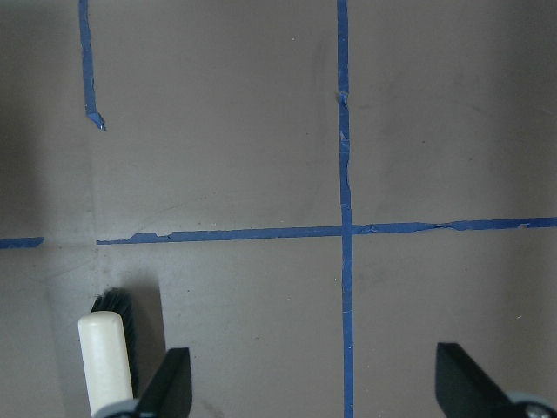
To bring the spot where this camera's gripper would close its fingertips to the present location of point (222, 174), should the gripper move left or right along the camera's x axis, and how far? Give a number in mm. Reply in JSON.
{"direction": "left", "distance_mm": 69}

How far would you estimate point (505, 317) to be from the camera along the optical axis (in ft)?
1.374

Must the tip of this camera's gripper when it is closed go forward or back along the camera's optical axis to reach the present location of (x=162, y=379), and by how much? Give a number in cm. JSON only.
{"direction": "back", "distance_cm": 3.9}

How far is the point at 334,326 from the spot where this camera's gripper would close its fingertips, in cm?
26.9

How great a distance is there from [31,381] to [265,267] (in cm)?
27.4

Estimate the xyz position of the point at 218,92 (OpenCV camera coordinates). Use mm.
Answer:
(-60, -111, 387)

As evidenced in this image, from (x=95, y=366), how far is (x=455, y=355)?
33.1cm

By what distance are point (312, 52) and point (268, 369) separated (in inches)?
12.64

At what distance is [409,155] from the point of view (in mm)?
397

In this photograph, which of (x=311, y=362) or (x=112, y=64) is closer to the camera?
(x=112, y=64)

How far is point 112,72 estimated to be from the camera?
1.259 feet

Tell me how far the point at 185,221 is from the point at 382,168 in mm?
201

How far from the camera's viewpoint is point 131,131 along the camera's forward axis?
0.390 metres

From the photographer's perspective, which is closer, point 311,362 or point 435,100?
point 435,100

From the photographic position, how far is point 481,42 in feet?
1.263

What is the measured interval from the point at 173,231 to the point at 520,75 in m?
0.371

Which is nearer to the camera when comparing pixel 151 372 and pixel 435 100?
pixel 435 100

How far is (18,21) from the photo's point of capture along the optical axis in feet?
1.236

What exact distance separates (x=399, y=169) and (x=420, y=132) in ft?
0.134

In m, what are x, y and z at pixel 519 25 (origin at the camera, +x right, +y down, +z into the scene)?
(0.228, -0.175, 0.384)

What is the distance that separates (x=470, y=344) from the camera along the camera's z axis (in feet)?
1.384

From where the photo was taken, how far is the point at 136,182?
0.397 meters

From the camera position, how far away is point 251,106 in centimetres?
39.0

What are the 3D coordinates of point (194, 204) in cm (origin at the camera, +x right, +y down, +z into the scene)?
(-8.5, -0.5, 40.0)

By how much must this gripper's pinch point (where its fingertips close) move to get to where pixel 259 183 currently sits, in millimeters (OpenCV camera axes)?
(-32, -83, 239)
